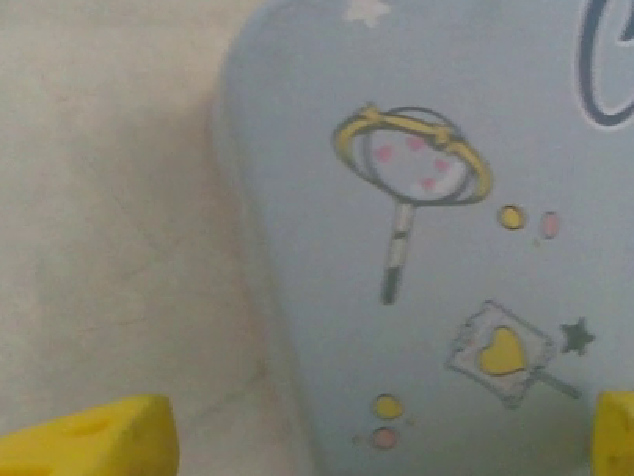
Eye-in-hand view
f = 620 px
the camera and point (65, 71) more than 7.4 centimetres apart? yep
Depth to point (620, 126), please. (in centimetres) 8.6 centimetres
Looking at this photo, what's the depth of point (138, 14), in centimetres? 13.9 centimetres
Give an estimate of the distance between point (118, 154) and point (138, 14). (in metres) 0.032 metres
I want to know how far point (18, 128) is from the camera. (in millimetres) 137 millimetres
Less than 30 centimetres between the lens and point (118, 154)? yep
